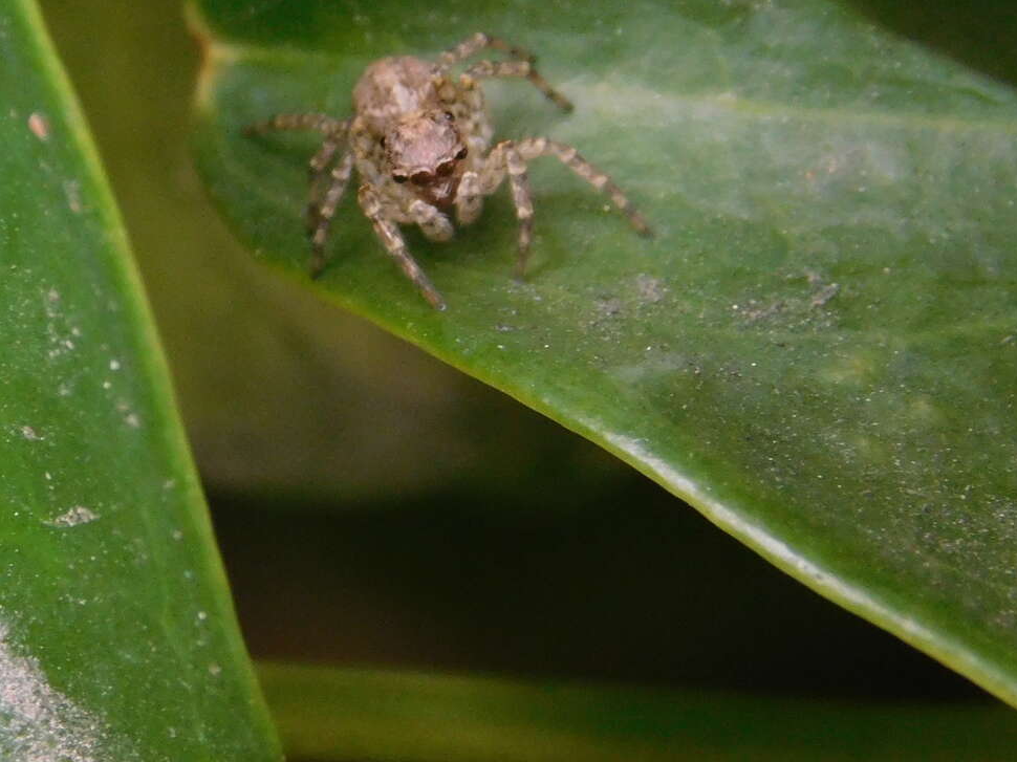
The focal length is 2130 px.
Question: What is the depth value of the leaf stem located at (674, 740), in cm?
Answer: The depth is 8.0 cm.

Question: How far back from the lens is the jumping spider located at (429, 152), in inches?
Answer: About 3.4 in from the camera.

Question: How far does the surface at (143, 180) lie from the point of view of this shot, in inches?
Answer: About 3.7 in from the camera.

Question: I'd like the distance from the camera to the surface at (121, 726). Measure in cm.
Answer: Close to 6.2 cm.

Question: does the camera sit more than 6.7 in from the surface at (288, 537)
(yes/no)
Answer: no

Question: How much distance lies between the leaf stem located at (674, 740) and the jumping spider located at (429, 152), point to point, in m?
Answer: Approximately 0.025 m.

